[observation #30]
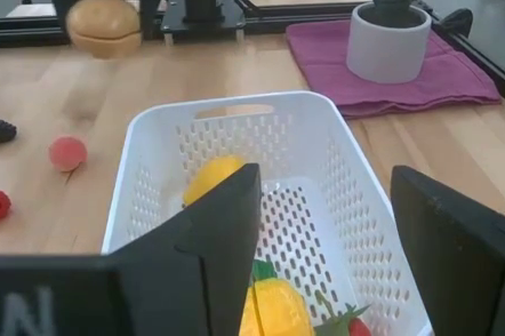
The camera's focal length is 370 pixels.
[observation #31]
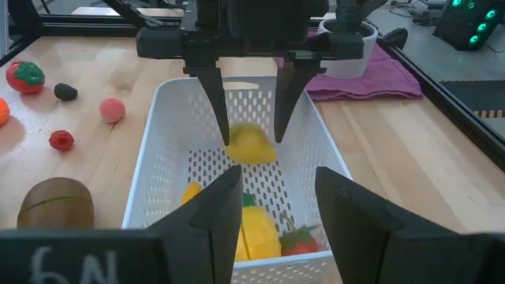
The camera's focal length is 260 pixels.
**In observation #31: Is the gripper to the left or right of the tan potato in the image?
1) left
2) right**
2

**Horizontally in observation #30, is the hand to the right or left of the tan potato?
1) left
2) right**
2

